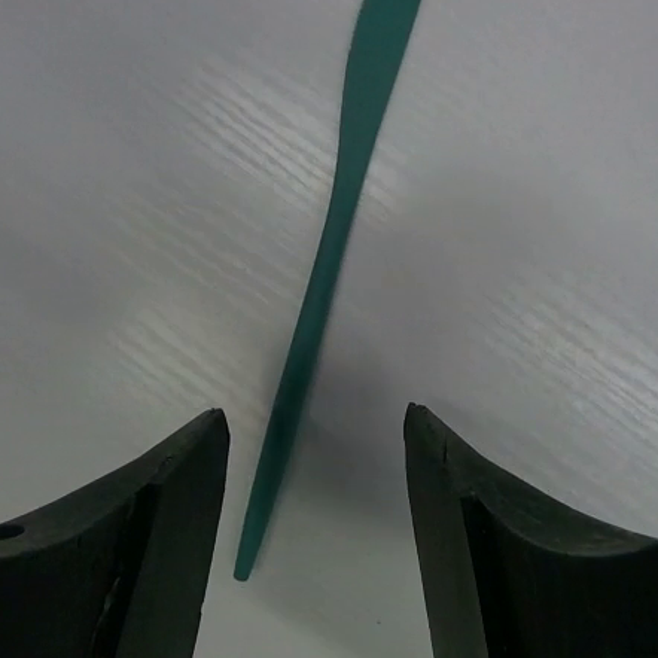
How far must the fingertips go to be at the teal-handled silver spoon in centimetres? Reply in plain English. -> 11.0cm in a straight line.
